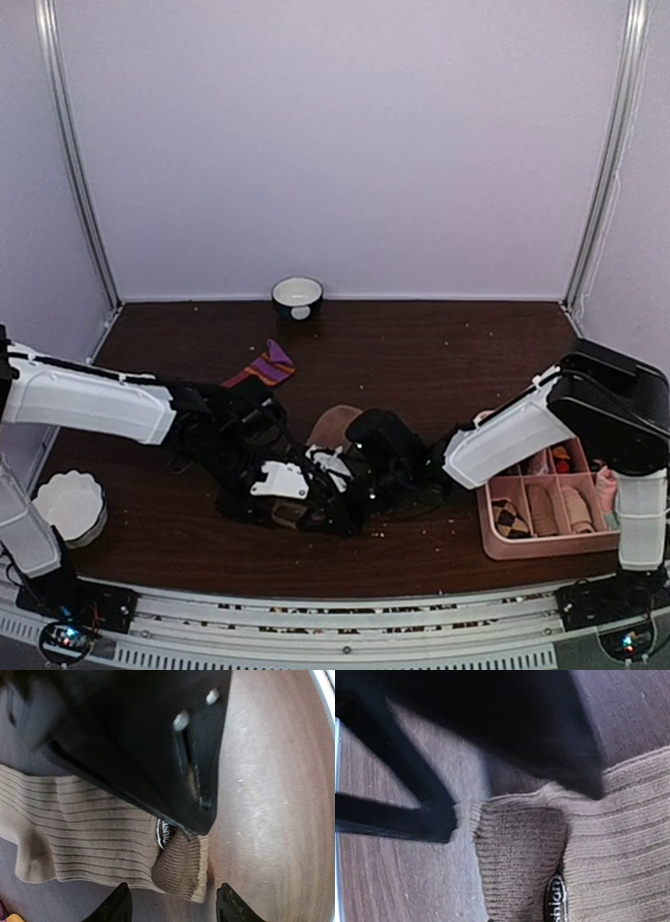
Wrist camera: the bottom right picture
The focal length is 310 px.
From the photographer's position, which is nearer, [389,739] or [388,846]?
[389,739]

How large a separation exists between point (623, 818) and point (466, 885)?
0.214 feet

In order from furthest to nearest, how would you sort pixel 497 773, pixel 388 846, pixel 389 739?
1. pixel 388 846
2. pixel 497 773
3. pixel 389 739

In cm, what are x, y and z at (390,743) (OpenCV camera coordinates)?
(-3.7, -1.7, 10.0)

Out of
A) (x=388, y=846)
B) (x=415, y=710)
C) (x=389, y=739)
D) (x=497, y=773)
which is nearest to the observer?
(x=415, y=710)

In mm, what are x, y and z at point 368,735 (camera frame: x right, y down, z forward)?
(-46, -20, 99)

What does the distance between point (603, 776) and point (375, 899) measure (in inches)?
5.00

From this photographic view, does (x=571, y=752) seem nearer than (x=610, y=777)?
Yes

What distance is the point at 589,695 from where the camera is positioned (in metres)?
0.113

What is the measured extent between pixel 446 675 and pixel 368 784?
166 mm

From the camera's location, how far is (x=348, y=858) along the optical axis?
0.569ft

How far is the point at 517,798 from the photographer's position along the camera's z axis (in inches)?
4.52

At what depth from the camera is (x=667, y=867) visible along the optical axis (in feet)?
0.265

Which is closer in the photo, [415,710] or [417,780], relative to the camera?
[415,710]

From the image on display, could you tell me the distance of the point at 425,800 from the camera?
107mm

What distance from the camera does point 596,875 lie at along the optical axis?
89 mm

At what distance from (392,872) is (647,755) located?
0.125 meters

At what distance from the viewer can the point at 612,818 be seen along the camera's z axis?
0.307 ft

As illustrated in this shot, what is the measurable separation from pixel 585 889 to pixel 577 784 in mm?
38

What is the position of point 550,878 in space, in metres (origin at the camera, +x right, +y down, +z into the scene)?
(0.015, 0.026, 0.096)

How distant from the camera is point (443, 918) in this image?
12.3 cm

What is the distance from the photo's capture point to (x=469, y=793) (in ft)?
0.437
